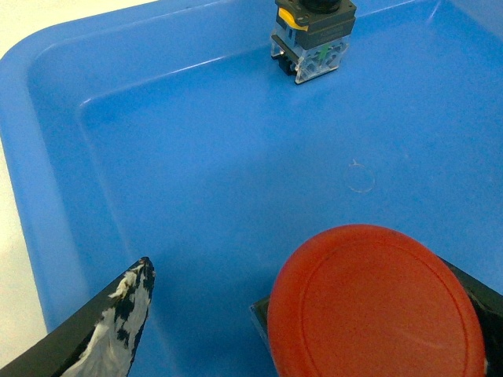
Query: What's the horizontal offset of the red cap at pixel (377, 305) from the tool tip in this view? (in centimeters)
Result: 1.4cm to the right
